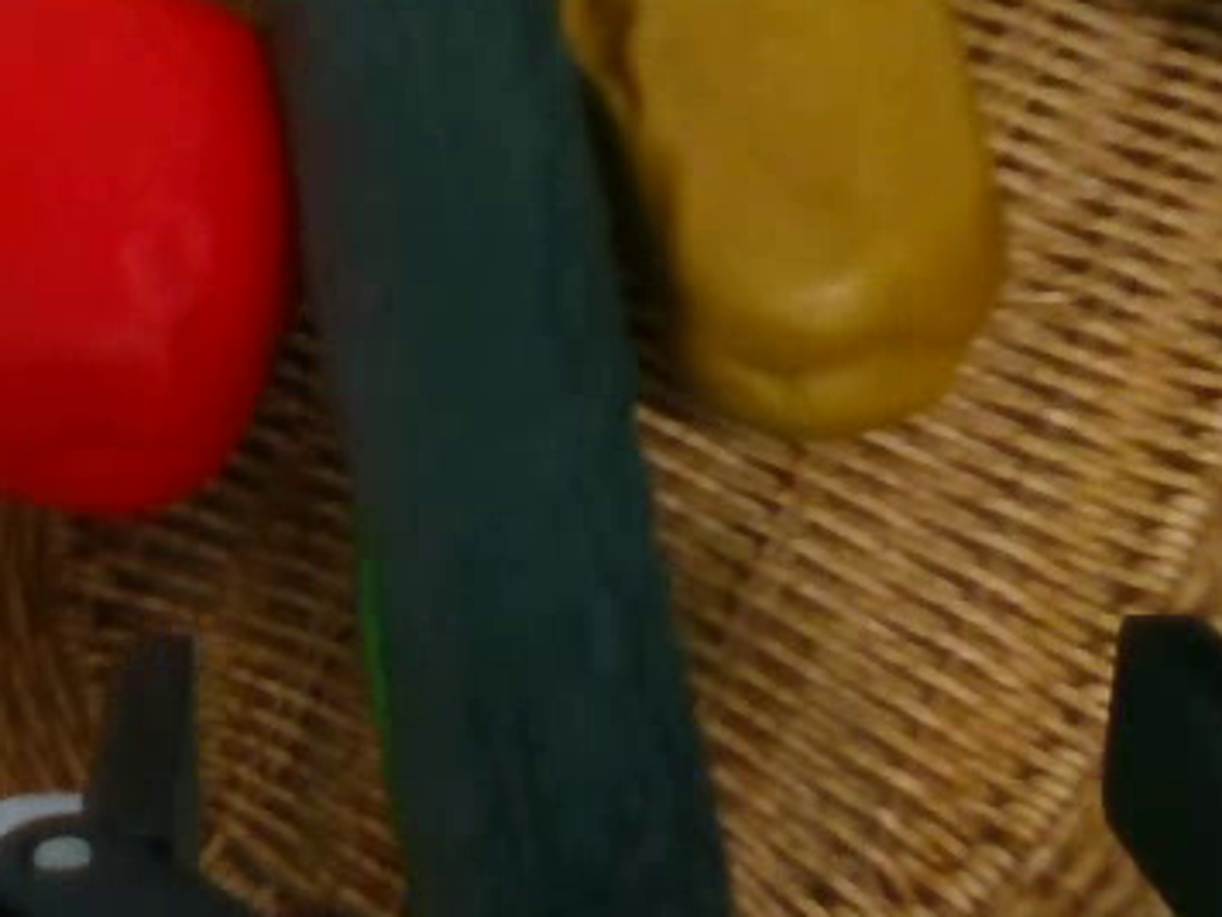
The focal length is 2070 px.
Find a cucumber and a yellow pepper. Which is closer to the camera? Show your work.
Cucumber: at (461, 379), depth ≈ 24.4 cm
Yellow pepper: at (787, 139), depth ≈ 28.1 cm
Comparison: 24.4 < 28.1
Closer: cucumber
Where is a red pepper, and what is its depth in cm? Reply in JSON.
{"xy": [70, 228], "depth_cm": 27.5}
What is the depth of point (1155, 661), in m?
0.177
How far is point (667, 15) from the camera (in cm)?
29.1
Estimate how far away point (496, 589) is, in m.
0.235
